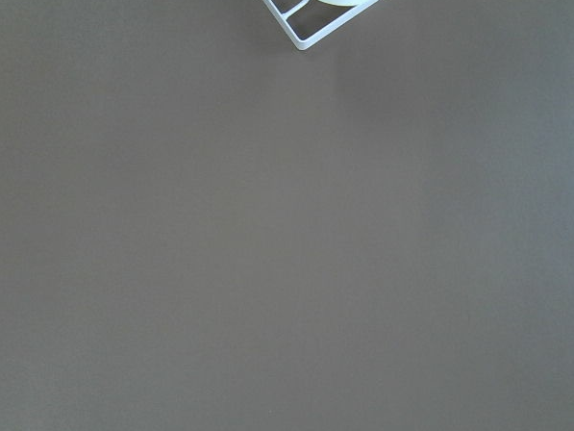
**Question:** Quick one: depth of the point at 544,223?
a) 51.5 centimetres
b) 79.0 centimetres
c) 33.6 centimetres
d) 21.9 centimetres
**Answer:** c)

**Question:** For this image, determine the depth of the point at 395,83.
a) 34.1 centimetres
b) 20.0 centimetres
**Answer:** a)

**Question:** 64 centimetres: is the point at 207,161 farther than that from the camera?
a) No
b) Yes
**Answer:** a)

**Question:** How far back from the lens is the point at 136,316?
a) 69.2 centimetres
b) 15.8 centimetres
c) 33.0 centimetres
d) 145.1 centimetres
**Answer:** c)

**Question:** At what distance from the camera does the point at 422,266 appear?
a) 53.7 centimetres
b) 33.3 centimetres
c) 139.6 centimetres
d) 86.6 centimetres
**Answer:** b)

**Question:** how about the point at 561,344, is it farther than 18 centimetres from the camera
a) No
b) Yes
**Answer:** b)

